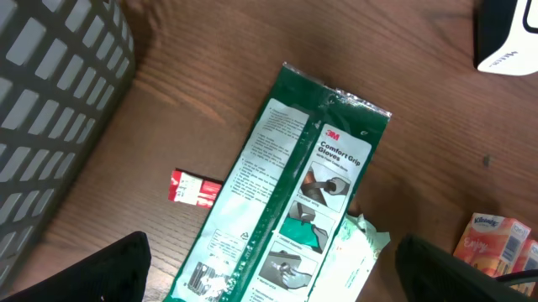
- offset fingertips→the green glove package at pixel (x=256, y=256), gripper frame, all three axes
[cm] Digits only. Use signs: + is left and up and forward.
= [1.4, -15.1, 13.6]
